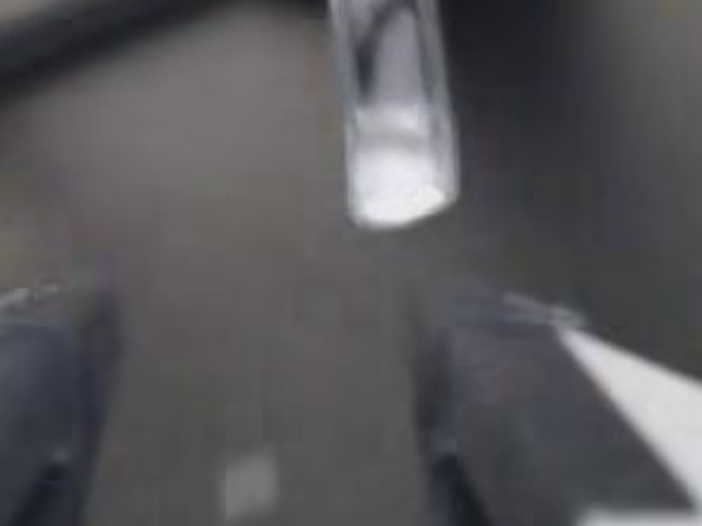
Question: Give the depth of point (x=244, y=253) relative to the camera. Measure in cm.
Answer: 58.8cm

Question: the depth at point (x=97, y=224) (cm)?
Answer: 64.6cm

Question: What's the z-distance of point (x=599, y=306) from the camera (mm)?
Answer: 491mm

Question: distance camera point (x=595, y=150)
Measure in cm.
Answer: 55.2cm

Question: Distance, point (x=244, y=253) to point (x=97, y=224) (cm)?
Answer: 8.9cm

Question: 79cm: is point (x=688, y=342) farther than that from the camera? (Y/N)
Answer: N

